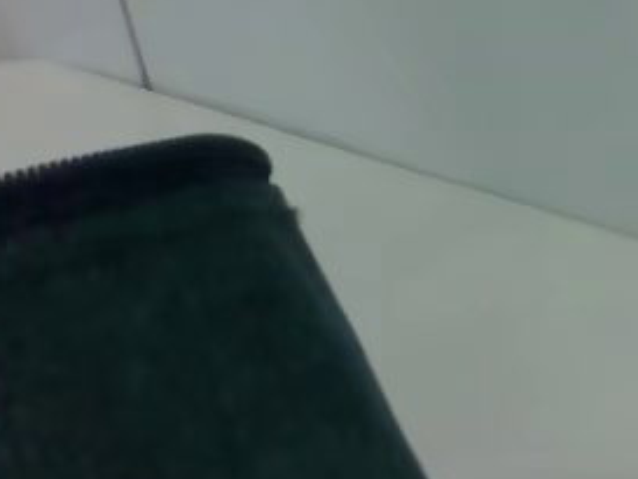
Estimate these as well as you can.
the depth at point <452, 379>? Roughly 411 mm.
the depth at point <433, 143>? Roughly 514 mm.
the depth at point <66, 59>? Roughly 677 mm.
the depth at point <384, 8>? Roughly 495 mm.
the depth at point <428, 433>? Roughly 388 mm.
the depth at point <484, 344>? Roughly 424 mm.
